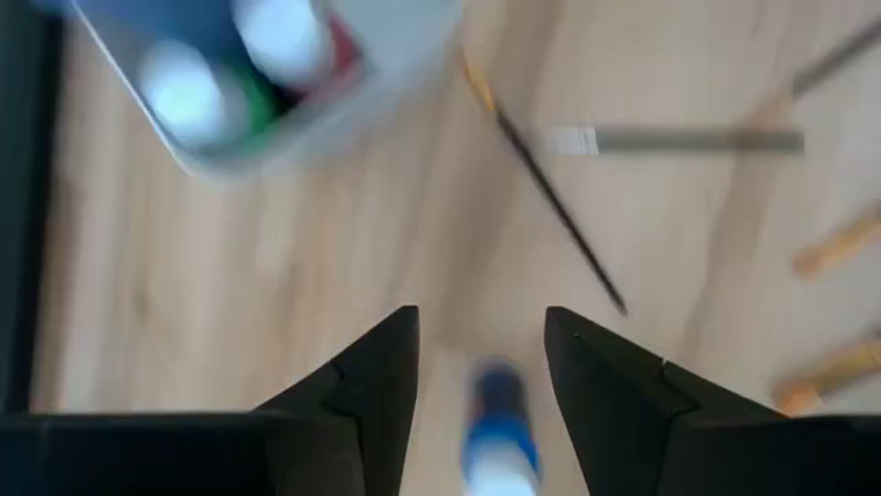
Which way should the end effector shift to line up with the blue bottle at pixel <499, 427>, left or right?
Right
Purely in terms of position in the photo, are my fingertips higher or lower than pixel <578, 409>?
Higher
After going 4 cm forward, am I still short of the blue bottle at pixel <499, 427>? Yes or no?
Yes
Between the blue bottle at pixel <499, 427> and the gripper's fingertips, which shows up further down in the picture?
The blue bottle at pixel <499, 427>
